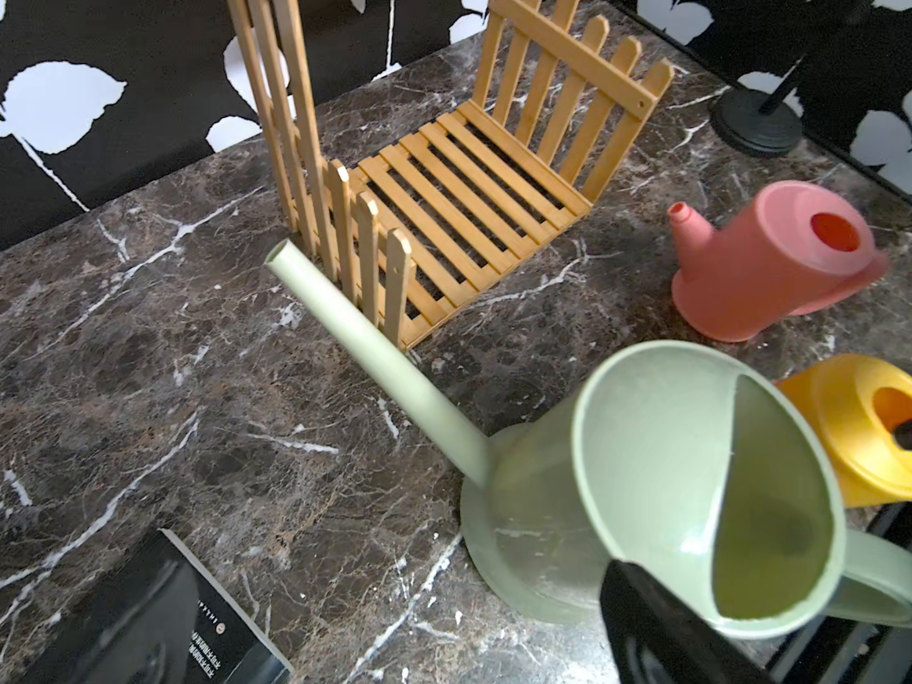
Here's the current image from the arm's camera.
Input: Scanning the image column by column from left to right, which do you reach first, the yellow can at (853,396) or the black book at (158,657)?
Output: the black book
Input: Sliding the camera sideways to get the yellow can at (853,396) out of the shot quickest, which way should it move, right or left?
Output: left
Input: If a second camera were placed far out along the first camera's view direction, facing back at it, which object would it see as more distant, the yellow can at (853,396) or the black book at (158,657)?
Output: the black book
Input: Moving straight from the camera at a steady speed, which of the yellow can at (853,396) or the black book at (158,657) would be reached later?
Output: the yellow can
